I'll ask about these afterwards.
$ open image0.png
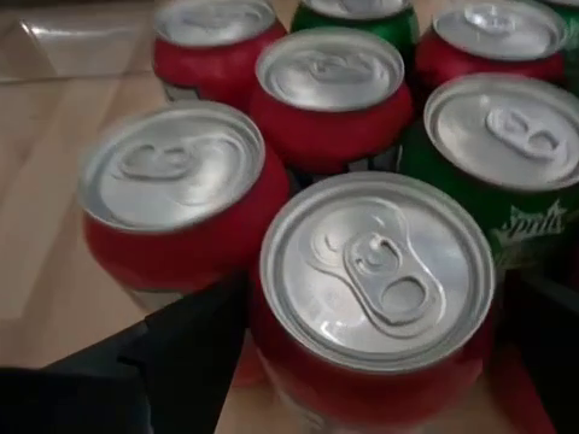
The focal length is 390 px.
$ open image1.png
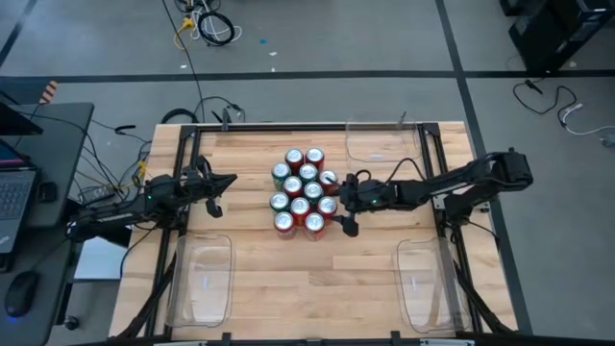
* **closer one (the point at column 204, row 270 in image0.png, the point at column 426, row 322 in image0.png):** the point at column 426, row 322 in image0.png
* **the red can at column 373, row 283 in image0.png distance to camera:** 3.4 inches
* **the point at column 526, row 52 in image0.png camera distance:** 5.5 inches
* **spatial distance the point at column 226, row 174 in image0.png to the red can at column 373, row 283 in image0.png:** 2.1 inches
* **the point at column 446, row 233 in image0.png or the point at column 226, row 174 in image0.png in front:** the point at column 446, row 233 in image0.png
